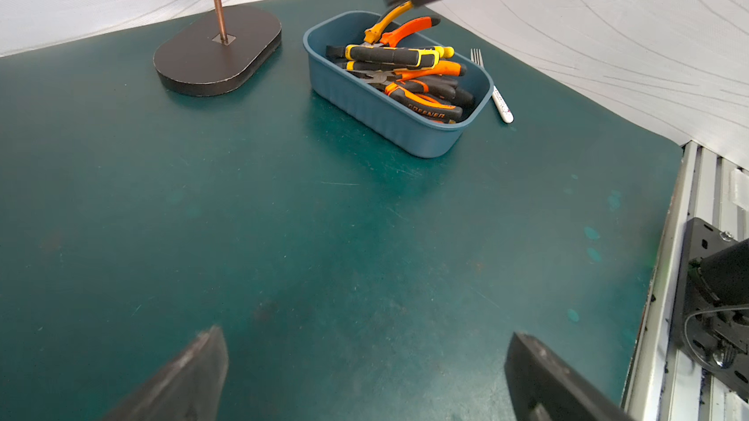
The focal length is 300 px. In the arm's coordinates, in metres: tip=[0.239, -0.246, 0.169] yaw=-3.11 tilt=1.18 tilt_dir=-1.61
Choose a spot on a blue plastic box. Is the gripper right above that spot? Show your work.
Blue plastic box: pixel (426, 138)
Spot straight below the gripper: (331, 408)
Error right in the image ≈ 0.089 m
Error up in the image ≈ 0.236 m
Image right, in the arm's axes = (cos(yaw), sin(yaw)) = (cos(-3.11), sin(-3.11)) = (-1.000, -0.032)
Image up, in the arm's axes = (-sin(yaw), cos(yaw)) = (0.032, -1.000)
Move = error right · image right + error up · image up = 0.089 · (-1.000, -0.032) + 0.236 · (0.032, -1.000) = (-0.081, -0.239) m
Target = tip + move = (0.239, -0.246) + (-0.081, -0.239) = (0.158, -0.485) m
Distance to move = √((-0.081)² + (-0.239)²) = 0.252 m
Lined up (within 0.02 m)? 0.252 ≥ 0.02, so no
